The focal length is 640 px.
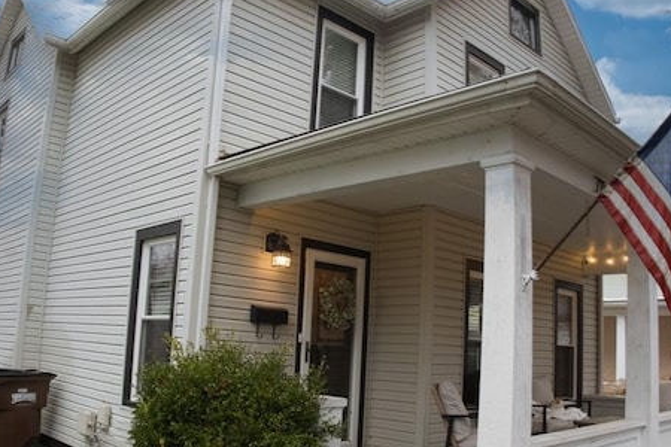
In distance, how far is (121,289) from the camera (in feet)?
24.1

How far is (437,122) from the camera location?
452cm

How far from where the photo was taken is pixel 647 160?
4697 mm

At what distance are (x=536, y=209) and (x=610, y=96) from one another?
21.6ft

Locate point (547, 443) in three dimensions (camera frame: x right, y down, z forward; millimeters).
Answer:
(1471, 1526, 4422)

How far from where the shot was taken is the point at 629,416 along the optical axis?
231 inches

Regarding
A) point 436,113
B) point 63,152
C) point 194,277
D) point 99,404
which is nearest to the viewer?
point 436,113

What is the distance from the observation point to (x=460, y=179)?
578 centimetres

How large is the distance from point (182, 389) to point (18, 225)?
610 centimetres

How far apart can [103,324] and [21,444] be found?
178 centimetres

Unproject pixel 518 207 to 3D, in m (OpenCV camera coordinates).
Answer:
(1.19, -0.10, 4.21)

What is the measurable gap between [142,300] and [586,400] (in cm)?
682

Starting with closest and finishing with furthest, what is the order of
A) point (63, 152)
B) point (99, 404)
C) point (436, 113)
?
1. point (436, 113)
2. point (99, 404)
3. point (63, 152)

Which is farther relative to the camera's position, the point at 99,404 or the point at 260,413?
the point at 99,404

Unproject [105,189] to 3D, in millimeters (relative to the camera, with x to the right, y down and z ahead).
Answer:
(-2966, -431, 8137)

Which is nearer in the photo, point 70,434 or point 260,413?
point 260,413

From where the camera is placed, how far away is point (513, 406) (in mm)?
3951

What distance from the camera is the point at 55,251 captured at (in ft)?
29.8

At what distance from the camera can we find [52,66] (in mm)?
9615

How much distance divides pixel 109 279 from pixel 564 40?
8.52m

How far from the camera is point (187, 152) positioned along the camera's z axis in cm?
664

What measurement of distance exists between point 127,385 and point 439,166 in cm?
428
